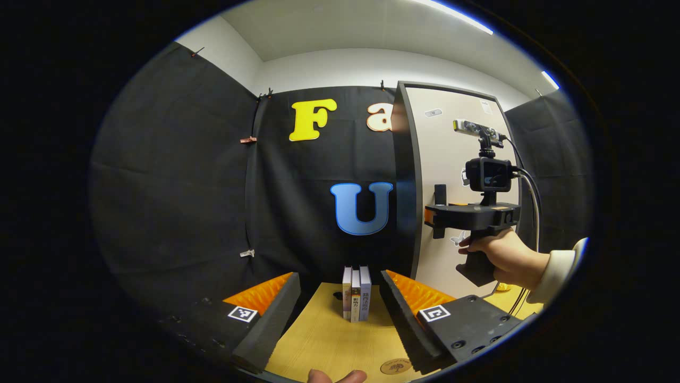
<question>Between the point at <332, 78> and the point at <437, 115>, which is at greater depth?
A. the point at <332, 78>
B. the point at <437, 115></question>
<answer>A.</answer>
<question>Between the point at <252, 309> and the point at <256, 266>, which is at greater depth?
A. the point at <252, 309>
B. the point at <256, 266></question>
<answer>B.</answer>
<question>Between the point at <398, 138> and the point at <311, 165>, which is at greater depth?
A. the point at <311, 165>
B. the point at <398, 138></question>
<answer>A.</answer>
